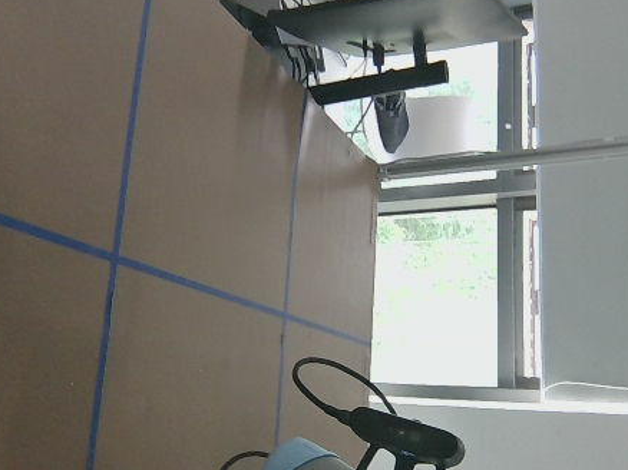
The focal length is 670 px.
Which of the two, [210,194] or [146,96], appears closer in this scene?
[146,96]

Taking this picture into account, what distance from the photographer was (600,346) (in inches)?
85.75

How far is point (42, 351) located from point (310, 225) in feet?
2.019

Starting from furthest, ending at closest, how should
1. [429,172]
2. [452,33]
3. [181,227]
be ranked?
[429,172] → [452,33] → [181,227]

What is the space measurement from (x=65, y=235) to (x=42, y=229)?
2.9 cm

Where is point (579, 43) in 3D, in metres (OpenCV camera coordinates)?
(0.946, -0.679, 2.402)

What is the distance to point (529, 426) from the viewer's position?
2.234 metres

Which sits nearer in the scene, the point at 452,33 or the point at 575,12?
the point at 452,33

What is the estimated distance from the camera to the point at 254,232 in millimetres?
1016

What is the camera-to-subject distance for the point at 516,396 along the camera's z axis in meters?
2.418

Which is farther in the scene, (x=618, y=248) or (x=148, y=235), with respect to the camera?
(x=618, y=248)

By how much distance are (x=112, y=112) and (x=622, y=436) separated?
1.968 meters

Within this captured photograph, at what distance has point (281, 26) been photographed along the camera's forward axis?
3.583ft

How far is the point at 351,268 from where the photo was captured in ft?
4.446

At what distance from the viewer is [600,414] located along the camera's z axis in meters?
2.131

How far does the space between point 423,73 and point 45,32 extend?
68.6 cm

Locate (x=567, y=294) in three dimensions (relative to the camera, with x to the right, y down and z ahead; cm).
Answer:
(86.7, 20.4, 225.8)

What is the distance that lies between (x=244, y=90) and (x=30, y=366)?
1.759 ft

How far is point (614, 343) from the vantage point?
2.160 metres

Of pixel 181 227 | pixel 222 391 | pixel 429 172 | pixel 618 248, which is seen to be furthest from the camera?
pixel 618 248

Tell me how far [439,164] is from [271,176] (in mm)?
495

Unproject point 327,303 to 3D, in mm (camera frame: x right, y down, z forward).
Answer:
(26, 128, 1241)

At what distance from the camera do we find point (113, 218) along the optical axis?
0.746 meters
